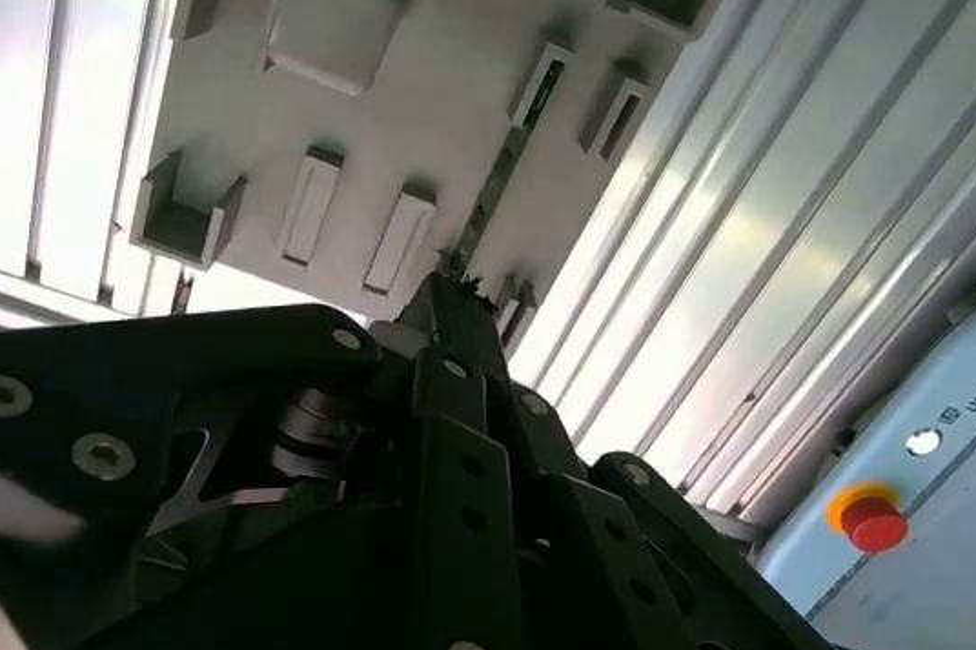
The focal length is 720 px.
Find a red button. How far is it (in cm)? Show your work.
Position in the image: (874, 527)
Endpoints: (850, 540), (897, 509)
Apparent size = √((897 - 850)² + (540 - 509)²) = 56 px
Actual size ≈ 2.8 cm
Depth = focal length × actual size / apparent size = 720 × 2.8 / 56 = 36.0 cm
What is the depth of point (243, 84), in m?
0.323
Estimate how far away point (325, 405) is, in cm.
10.9
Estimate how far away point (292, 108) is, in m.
0.327
